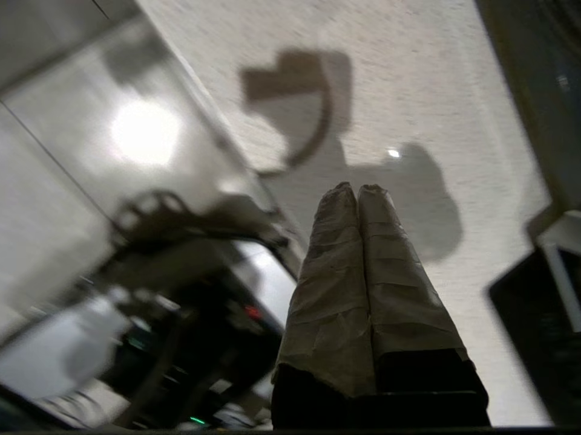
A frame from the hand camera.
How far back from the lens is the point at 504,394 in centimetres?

About 36.7 centimetres.

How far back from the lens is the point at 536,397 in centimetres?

About 37.5 centimetres.

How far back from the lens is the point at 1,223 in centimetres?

About 104.7 centimetres.

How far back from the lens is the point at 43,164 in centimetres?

About 102.8 centimetres.

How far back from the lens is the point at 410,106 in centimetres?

About 27.1 centimetres.

